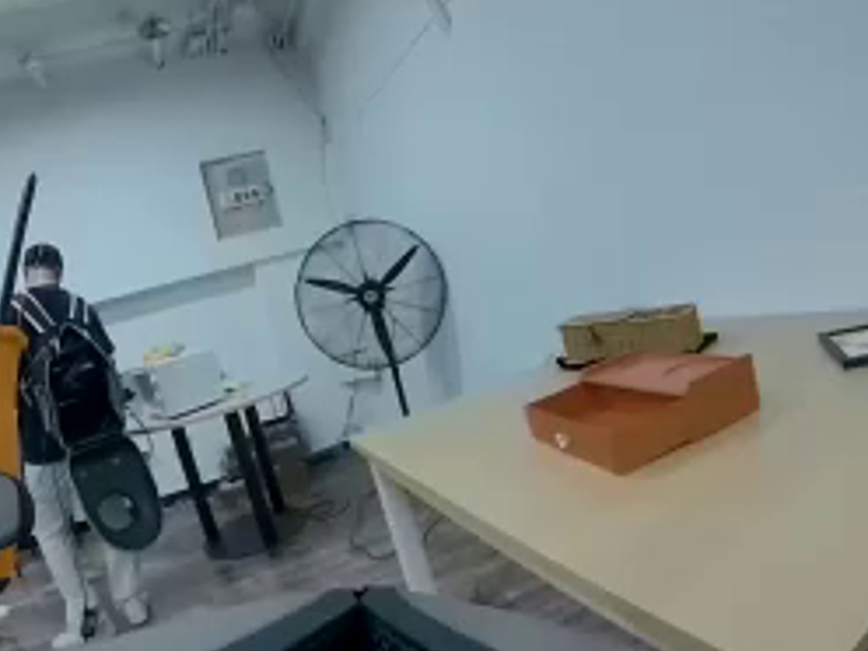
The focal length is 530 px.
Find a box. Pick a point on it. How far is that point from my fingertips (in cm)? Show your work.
Where the fingertips would meet: at (339, 583), depth ≈ 10.7 cm
Box: at (673, 327), depth ≈ 101.0 cm
Ahead = object depth - fingertip depth = 101.0 - 10.7 = 90.3 cm
Right of the fingertips ≈ 63.2 cm
Down from the fingertips ≈ -6.8 cm
Total distance = √(ahead² + right² + down²) = √(90.3² + 63.2² + (-6.8)²) = 110.4 cm
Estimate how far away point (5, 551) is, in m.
0.14
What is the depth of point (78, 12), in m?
2.67
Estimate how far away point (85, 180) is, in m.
3.17
